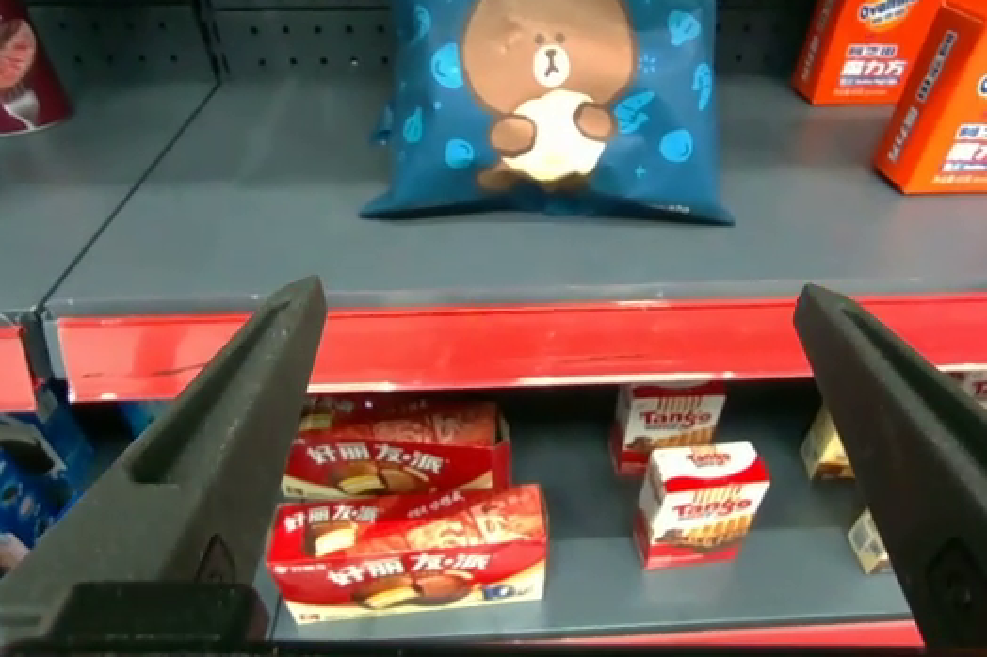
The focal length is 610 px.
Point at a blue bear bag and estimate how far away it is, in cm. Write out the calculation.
Position in the image: (550, 117)
Edges: (393, 94), (713, 101)
Span in the image = √((713 - 393)² + (101 - 94)²) = 320 px
True span ≈ 17.1 cm
Distance from the camera = focal length · true span / span in the image = 610 · 17.1 / 320 = 32.6 cm
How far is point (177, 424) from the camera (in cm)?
8.3
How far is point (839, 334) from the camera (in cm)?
10.8
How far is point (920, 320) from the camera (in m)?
0.314
